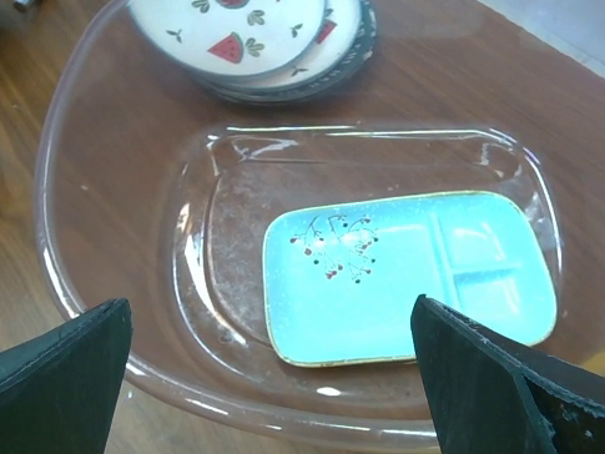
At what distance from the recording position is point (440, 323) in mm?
125

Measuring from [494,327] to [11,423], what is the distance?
35.8 cm

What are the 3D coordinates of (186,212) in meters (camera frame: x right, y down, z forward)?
(-0.109, -0.013, 0.456)

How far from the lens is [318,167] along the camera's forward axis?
1.552ft

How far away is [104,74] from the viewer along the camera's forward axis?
14.17 inches

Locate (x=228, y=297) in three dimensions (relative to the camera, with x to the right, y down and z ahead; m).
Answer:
(-0.063, 0.060, 0.414)

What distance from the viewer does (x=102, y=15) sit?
1.154ft

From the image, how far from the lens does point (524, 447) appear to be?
0.083 meters

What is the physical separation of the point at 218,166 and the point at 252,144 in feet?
0.134

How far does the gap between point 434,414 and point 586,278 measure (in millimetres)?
343

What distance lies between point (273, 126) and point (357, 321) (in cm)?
21.8

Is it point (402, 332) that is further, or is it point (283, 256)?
point (283, 256)

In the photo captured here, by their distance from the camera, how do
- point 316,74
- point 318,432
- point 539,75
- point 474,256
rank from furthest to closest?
point 539,75
point 316,74
point 474,256
point 318,432

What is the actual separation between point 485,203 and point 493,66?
0.609ft

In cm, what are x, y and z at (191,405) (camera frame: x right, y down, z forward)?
(-5.2, 8.4, 22.3)

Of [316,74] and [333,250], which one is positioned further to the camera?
[316,74]

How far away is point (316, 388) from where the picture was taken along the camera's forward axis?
0.375 metres

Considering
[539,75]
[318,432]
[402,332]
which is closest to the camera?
[318,432]

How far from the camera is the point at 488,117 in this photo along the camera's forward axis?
1.621 ft

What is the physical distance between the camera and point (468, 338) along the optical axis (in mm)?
108

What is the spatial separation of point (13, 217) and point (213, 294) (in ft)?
0.725

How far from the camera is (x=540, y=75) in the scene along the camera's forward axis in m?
0.517
